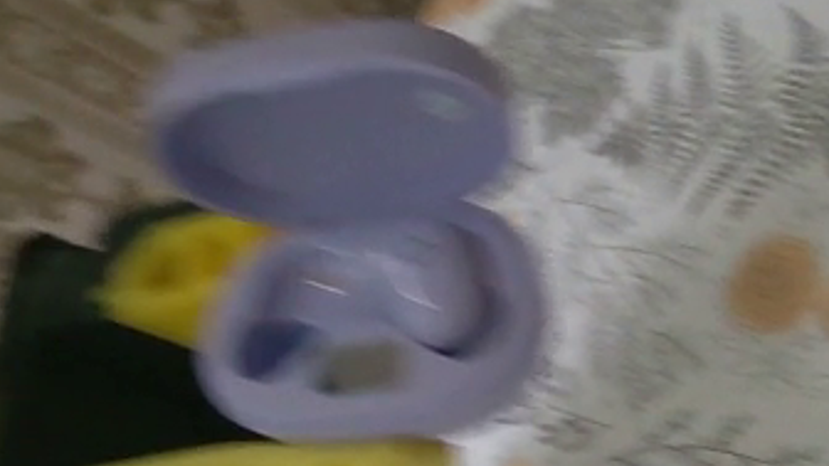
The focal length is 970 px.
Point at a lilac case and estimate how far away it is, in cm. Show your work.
Location: (341, 134)
Edges: (315, 30), (386, 436)
Size in the image = √((386 - 315)² + (436 - 30)²) = 412 px
Physical size ≈ 6.1 cm
Distance from the camera = focal length · physical size / size in the image = 970 · 6.1 / 412 = 14.4 cm
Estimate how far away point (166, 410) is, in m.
0.212
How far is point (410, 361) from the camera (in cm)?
15.1
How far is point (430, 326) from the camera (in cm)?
14.9
